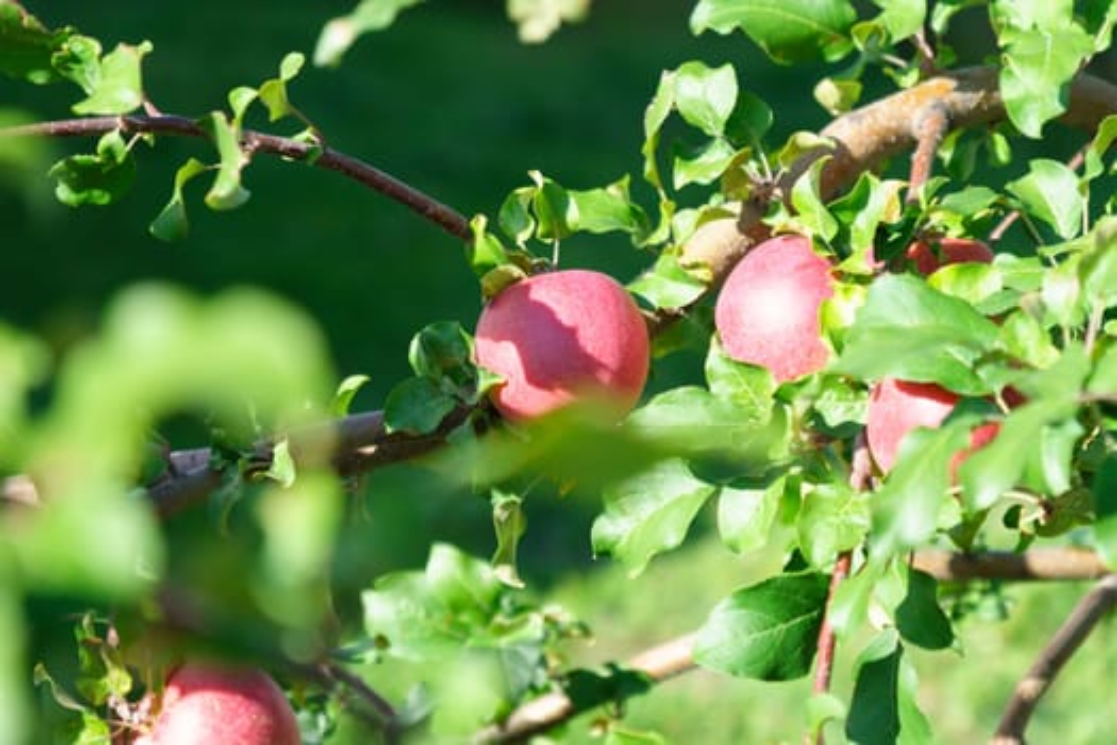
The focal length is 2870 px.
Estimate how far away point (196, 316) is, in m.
0.677
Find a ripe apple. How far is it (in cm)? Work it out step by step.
Location: (564, 343)
Opposite edges: (477, 345), (647, 343)
Span in the image = √((647 - 477)² + (345 - 343)²) = 170 px
Actual span ≈ 7.2 cm
Distance from the camera = focal length × actual span / span in the image = 2870 × 7.2 / 170 = 121.6 cm
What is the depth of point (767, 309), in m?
1.178
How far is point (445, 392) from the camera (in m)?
1.208
